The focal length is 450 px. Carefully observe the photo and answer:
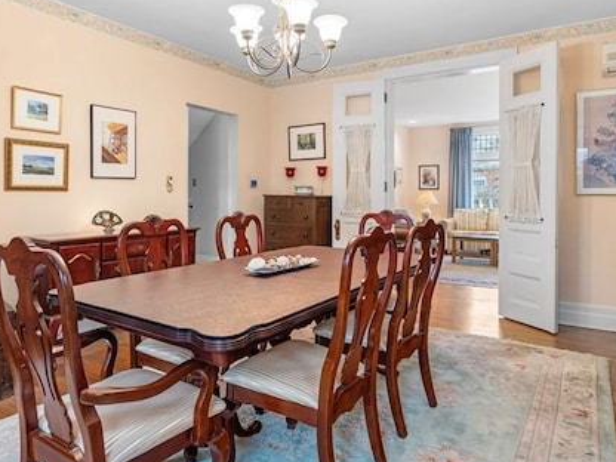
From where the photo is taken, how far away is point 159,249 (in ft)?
8.17

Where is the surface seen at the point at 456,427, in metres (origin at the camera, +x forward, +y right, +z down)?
(2.23, 0.70, 0.92)

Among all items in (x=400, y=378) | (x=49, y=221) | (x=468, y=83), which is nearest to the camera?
(x=400, y=378)

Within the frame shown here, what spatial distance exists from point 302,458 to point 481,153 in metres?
8.47

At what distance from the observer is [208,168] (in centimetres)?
597

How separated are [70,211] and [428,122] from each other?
736 cm

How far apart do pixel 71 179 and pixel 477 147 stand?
7.97m

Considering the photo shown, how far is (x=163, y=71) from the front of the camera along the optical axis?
4.13 m

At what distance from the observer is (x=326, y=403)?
5.07 ft

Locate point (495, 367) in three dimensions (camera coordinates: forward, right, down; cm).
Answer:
(294, 117, 85)

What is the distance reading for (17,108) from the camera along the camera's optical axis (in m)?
3.04

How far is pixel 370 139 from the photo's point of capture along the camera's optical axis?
4.86m

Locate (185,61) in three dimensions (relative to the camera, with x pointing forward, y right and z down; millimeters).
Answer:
(4337, -1206, -1674)

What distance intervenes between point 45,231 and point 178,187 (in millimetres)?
1346

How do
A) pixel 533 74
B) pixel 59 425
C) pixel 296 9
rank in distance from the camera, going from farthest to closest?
1. pixel 533 74
2. pixel 296 9
3. pixel 59 425

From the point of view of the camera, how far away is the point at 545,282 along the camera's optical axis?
369 cm

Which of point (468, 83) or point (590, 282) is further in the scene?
point (468, 83)

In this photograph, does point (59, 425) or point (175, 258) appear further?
point (175, 258)

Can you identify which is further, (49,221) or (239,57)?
(239,57)

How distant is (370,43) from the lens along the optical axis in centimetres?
418

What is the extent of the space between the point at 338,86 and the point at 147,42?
2065 millimetres

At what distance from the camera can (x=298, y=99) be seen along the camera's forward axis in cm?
536

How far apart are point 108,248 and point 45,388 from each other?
2.13 metres
